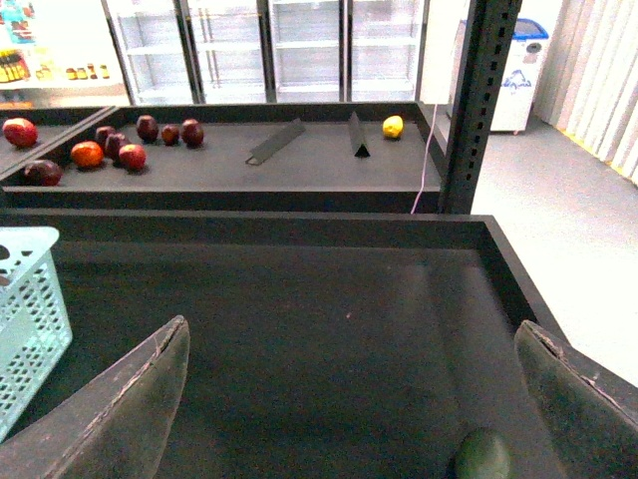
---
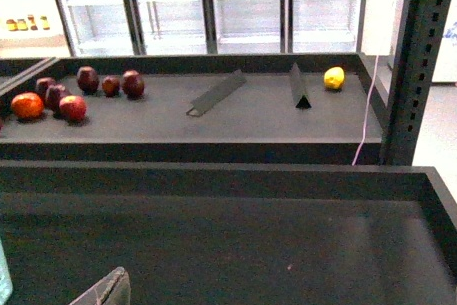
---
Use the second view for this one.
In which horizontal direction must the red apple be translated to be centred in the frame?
right
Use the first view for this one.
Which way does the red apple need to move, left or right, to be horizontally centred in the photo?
right
